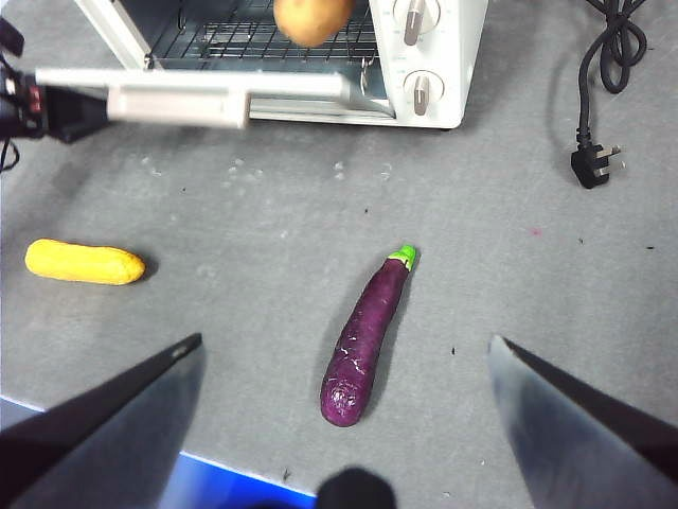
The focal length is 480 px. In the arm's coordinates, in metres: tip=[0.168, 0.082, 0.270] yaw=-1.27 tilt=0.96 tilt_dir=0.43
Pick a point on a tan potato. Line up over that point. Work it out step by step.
Tan potato: at (307, 21)
Where the gripper would land: (404, 481)
Offset right in the image ≈ -0.049 m
Offset up in the image ≈ 0.314 m
Image right, in the arm's axes = (cos(yaw), sin(yaw)) = (cos(-1.27), sin(-1.27)) = (0.296, -0.955)
Image up, in the arm's axes = (-sin(yaw), cos(yaw)) = (0.955, 0.296)
Move = offset right × image right + offset up × image up = -0.049 × (0.296, -0.955) + 0.314 × (0.955, 0.296) = (0.285, 0.140) m
Goal = tip + move = (0.168, 0.082) + (0.285, 0.140) = (0.453, 0.222) m
Length of the move = √(0.285² + 0.140²) = 0.318 m
Lined up to begin with (within 0.02 m)? 0.318 ≥ 0.02, so no
